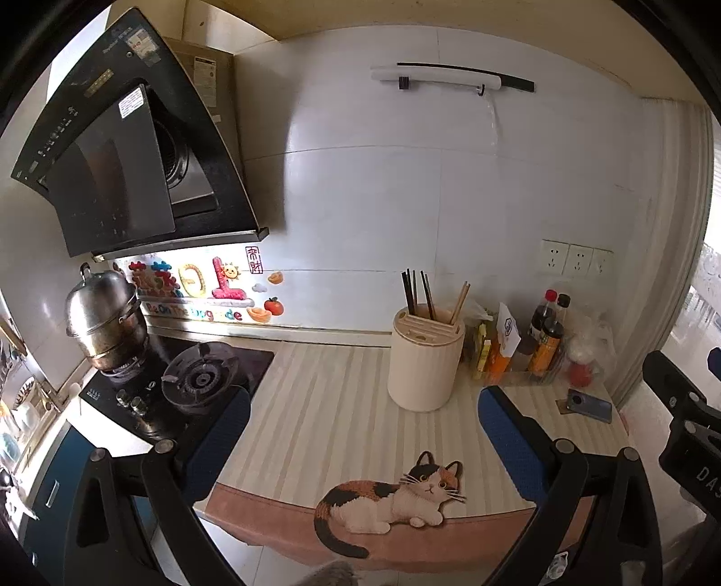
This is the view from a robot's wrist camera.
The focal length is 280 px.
**distance the spot at [198, 284] and the spot at [426, 288]
Measure in inches. A rough figure will do.**
26 inches

**Would you say the spot at [198, 284] or the spot at [314, 392] is farther from the camera?**
The spot at [198, 284]

**Tell me the distance from the camera to the spot at [291, 476]. Measure in inches. A rough figure will do.**
17 inches

**Out of the spot at [314, 435] and the spot at [175, 277], which is closer in?**
The spot at [314, 435]

**Measure how far the spot at [314, 392] and the spot at [175, 277] are from each other. Measure in inches. A rough figure will do.**
23 inches

**Find the real distance, not the image one, between the spot at [314, 435] and the spot at [541, 326]. Measure in inches. A rough figure will do.**
23 inches

